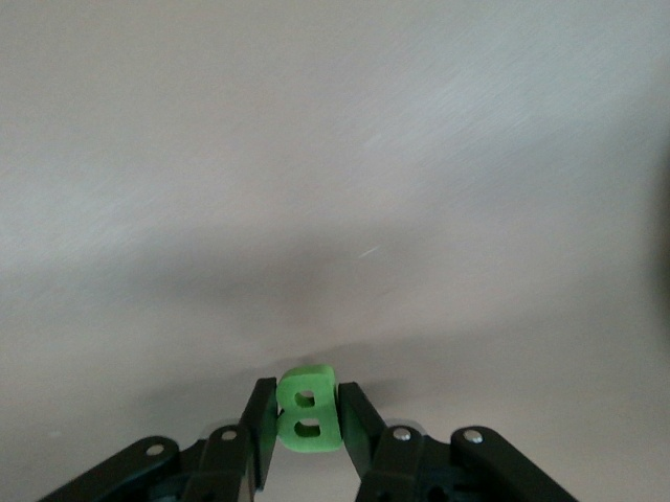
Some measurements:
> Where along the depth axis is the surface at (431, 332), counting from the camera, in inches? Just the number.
6.8
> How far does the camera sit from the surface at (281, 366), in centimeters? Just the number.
17.7
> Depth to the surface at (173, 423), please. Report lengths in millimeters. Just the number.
183
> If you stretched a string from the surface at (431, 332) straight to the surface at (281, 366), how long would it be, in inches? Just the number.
2.6
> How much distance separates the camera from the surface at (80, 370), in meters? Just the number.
0.182
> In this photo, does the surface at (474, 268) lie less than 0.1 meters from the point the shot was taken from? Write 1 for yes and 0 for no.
0
